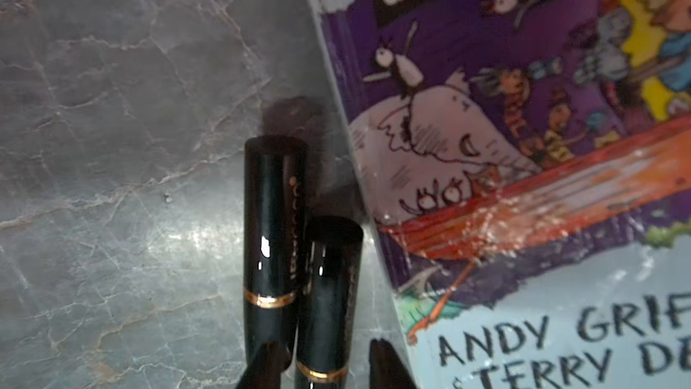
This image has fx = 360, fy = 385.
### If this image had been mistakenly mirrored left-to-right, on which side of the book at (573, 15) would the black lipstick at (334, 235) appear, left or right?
right

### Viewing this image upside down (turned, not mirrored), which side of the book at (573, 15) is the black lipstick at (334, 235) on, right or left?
right

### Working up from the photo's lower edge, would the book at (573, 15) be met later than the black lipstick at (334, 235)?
yes

